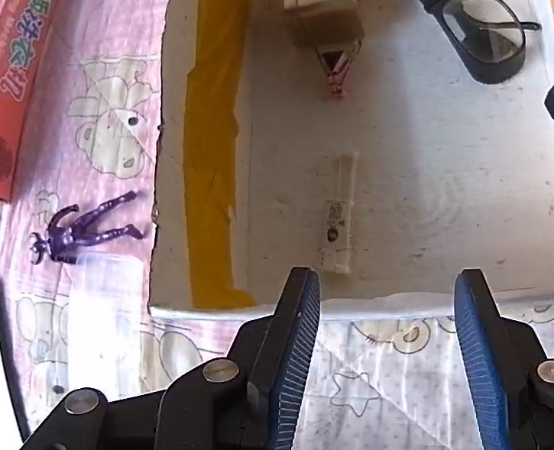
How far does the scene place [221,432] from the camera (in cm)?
7.6

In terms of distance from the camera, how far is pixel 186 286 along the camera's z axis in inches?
8.96

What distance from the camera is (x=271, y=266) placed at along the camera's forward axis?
0.307 meters

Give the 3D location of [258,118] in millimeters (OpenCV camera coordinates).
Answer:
(-14, -75, 332)

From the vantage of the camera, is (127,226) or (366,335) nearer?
(366,335)

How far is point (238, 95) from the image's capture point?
0.315m

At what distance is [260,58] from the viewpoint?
1.117ft

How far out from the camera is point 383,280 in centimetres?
28.4

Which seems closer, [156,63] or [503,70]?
[503,70]

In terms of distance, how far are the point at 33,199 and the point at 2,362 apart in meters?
0.150

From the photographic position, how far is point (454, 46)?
285mm

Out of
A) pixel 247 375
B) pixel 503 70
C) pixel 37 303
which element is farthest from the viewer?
pixel 37 303

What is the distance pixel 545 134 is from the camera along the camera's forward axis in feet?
0.878

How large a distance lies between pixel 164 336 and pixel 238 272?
7.8cm

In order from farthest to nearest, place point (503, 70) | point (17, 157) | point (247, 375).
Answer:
point (17, 157)
point (503, 70)
point (247, 375)

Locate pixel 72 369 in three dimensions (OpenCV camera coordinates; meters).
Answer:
(-0.167, 0.117, 0.342)

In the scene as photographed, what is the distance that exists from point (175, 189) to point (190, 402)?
6.42 inches

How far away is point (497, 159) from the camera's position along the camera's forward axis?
0.276 metres

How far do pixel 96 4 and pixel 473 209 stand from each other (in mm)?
399

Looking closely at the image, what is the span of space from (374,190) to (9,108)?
34.7 cm

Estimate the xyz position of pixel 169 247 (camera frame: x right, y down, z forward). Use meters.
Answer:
(-0.050, 0.011, 0.217)

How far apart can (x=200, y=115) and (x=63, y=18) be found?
0.949 ft

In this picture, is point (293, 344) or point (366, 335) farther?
point (366, 335)
